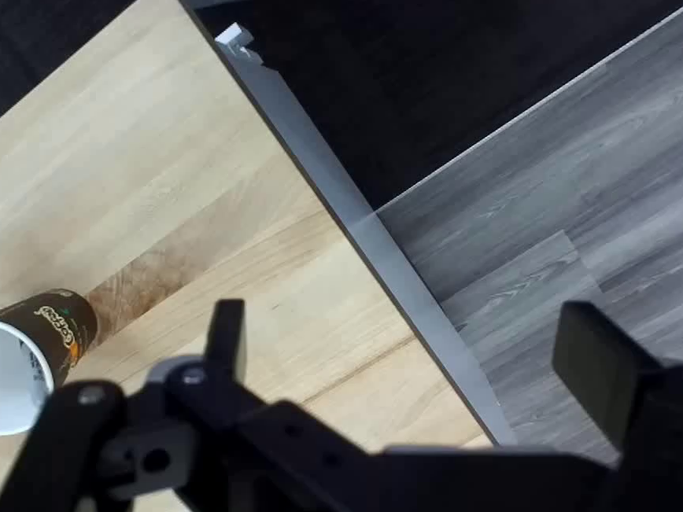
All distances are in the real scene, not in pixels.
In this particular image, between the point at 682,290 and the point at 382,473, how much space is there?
60.47 inches

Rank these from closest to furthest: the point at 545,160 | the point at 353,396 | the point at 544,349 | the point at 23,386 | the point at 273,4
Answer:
the point at 23,386
the point at 353,396
the point at 273,4
the point at 545,160
the point at 544,349

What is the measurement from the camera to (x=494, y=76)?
50.09 inches

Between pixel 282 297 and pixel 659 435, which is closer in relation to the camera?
pixel 659 435

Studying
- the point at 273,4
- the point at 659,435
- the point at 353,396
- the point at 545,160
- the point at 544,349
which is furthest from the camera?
the point at 544,349

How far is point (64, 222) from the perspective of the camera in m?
0.462

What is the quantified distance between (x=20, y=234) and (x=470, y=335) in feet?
3.796

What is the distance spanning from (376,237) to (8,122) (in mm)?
704

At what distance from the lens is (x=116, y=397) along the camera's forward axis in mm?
103

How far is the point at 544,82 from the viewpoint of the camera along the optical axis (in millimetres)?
1275

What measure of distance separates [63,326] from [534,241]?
115.8cm

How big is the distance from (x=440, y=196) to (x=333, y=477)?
129.5 cm

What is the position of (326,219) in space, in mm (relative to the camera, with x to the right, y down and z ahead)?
(-13, -29, 460)

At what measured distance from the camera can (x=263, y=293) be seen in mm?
477

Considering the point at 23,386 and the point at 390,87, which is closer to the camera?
the point at 23,386

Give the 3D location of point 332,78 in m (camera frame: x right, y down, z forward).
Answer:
(-0.022, -0.390, 1.273)

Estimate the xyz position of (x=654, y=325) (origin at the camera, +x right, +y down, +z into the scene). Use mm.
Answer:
(736, 165, 1430)

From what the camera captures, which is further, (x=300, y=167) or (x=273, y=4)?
(x=273, y=4)

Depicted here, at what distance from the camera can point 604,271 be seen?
139.3 cm

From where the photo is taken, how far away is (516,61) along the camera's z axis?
49.77 inches

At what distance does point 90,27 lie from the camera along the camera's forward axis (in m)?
1.249

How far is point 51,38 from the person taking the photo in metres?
1.256

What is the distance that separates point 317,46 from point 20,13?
0.667m
